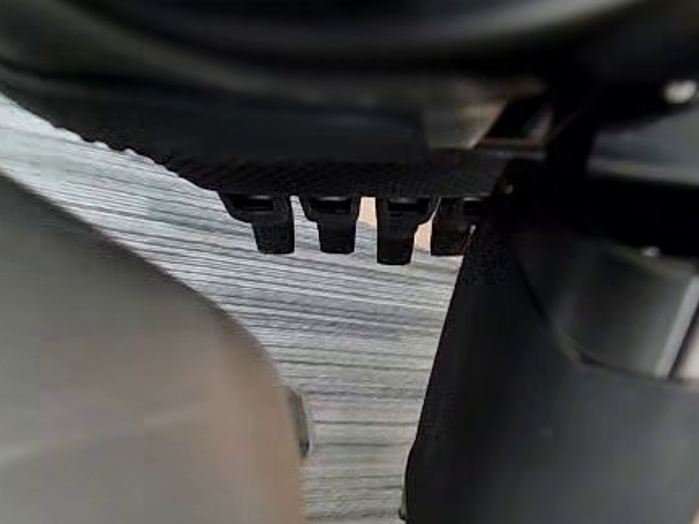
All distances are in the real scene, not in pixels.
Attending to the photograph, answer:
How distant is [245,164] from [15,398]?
4.7 cm

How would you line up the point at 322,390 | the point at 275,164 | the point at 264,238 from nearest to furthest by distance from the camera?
the point at 275,164, the point at 264,238, the point at 322,390

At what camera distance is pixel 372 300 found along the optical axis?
1.902 ft

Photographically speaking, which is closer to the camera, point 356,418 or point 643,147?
point 643,147

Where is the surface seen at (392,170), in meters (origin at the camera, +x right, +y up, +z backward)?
(0.006, 0.012, -0.068)

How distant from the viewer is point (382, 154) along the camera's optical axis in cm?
6.0

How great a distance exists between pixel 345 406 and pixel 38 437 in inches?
18.83

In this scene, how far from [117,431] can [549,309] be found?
6.9cm

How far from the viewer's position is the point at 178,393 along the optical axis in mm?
87

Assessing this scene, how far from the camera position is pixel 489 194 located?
0.218ft

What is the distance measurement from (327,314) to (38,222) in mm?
472

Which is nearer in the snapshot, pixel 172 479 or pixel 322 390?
pixel 172 479

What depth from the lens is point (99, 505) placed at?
7.1 centimetres

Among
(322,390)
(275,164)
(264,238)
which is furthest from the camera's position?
(322,390)

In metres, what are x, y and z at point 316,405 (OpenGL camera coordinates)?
(-0.036, -0.157, -0.515)

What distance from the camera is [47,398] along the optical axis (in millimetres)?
73

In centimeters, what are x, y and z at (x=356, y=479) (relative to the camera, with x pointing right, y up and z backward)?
(0.8, -23.9, -50.5)

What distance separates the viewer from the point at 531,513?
0.162 feet

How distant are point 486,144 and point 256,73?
1.03 inches

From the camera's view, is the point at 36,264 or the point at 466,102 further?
the point at 36,264

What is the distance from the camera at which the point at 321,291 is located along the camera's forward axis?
1.832 ft

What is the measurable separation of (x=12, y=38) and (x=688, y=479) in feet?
0.26

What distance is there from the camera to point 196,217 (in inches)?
20.97
